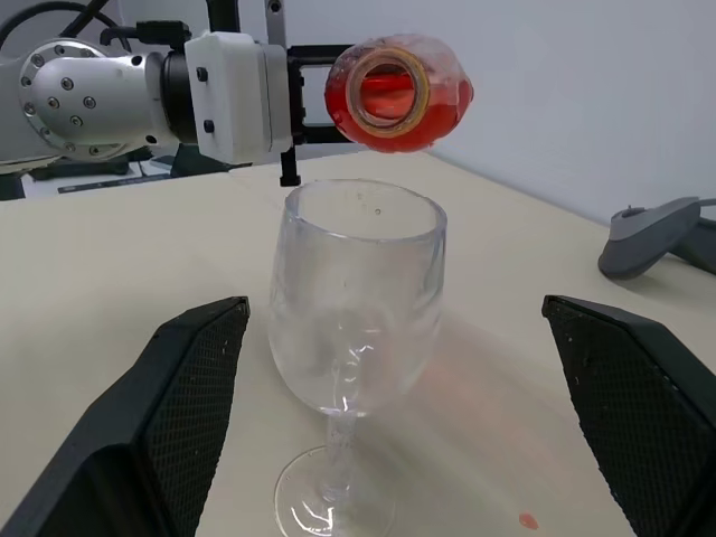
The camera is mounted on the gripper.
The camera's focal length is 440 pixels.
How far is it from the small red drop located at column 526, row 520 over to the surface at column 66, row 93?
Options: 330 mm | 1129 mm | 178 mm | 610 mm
330 mm
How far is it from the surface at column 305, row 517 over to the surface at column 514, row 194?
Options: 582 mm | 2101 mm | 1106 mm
582 mm
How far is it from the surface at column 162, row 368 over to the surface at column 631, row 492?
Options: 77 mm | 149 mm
77 mm
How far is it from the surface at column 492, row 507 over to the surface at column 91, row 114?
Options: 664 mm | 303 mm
303 mm
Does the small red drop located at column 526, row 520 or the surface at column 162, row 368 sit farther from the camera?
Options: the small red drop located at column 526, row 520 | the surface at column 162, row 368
the small red drop located at column 526, row 520
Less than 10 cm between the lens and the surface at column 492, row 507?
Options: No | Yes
No
